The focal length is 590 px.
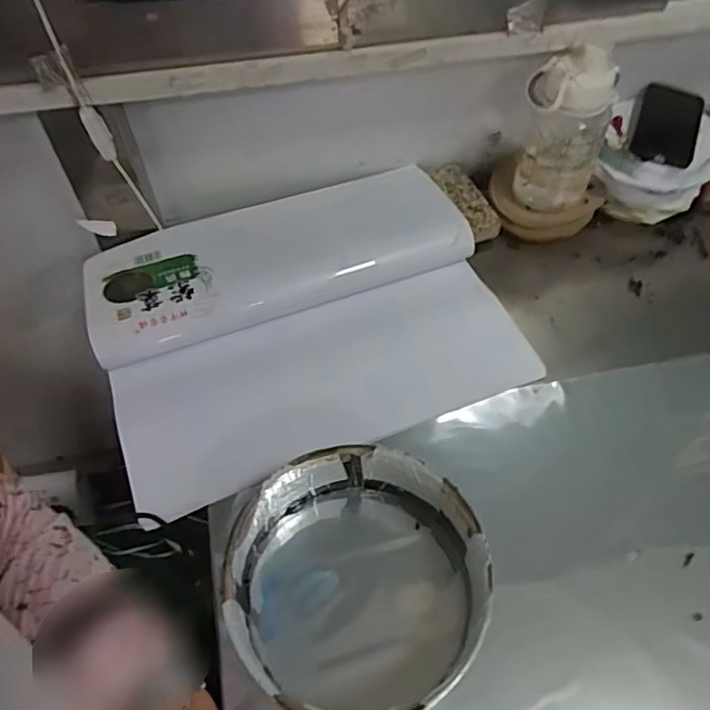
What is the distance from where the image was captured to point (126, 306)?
0.64 metres

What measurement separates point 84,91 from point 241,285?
0.799 feet

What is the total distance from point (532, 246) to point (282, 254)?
325mm

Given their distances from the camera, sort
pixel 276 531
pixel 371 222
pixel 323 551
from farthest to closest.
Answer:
1. pixel 371 222
2. pixel 323 551
3. pixel 276 531

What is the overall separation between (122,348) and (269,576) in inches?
11.45

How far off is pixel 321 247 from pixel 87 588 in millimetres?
447

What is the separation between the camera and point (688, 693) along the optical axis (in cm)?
48.4

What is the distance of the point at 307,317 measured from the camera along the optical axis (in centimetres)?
69.8

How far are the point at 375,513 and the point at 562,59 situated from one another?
54.2 centimetres

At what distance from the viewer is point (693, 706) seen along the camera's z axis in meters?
0.48

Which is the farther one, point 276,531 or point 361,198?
point 361,198

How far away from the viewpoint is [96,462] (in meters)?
1.23

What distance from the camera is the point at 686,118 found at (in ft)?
2.78

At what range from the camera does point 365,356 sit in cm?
68.9

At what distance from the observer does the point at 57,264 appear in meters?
0.74

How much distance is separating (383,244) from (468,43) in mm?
229

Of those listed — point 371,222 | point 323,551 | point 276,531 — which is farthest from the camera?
point 371,222

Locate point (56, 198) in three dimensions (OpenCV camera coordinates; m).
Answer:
(-0.341, -0.179, 0.675)

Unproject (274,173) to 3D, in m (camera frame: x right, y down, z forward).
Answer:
(-0.102, -0.231, 0.751)

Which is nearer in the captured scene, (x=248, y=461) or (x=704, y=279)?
(x=248, y=461)

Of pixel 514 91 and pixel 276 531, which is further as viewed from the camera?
pixel 514 91

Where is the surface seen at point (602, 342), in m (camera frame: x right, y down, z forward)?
(0.301, -0.015, 0.718)

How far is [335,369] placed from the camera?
684 millimetres
